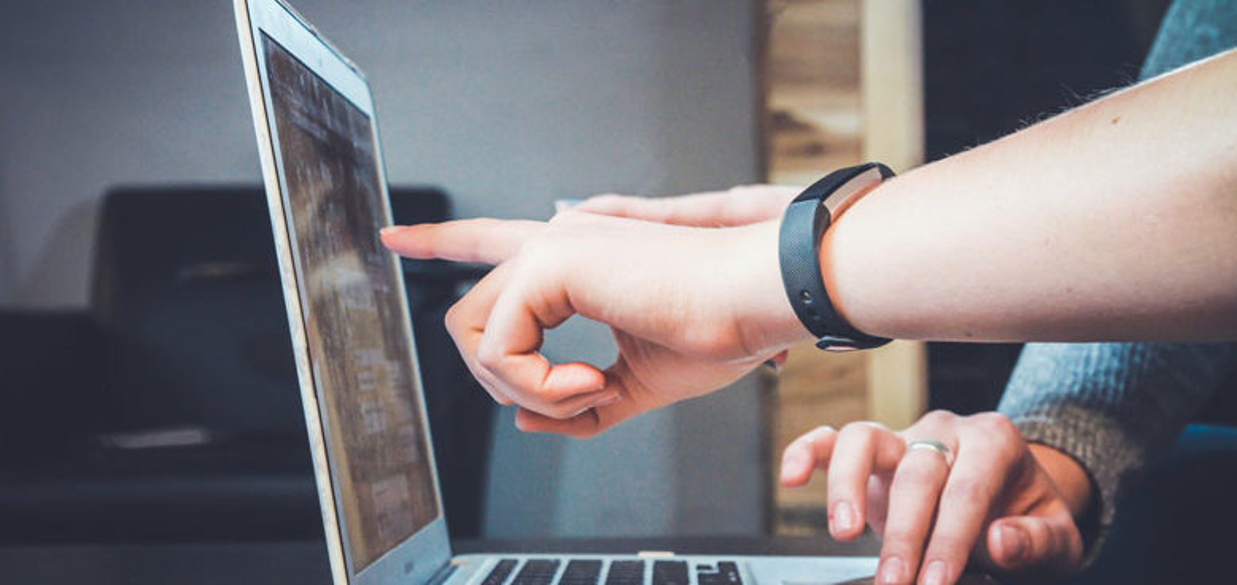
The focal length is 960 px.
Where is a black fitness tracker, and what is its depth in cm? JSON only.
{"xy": [808, 255], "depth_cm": 34.0}
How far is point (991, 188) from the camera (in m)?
0.312
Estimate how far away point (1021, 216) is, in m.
0.304
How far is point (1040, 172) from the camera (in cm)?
30.1
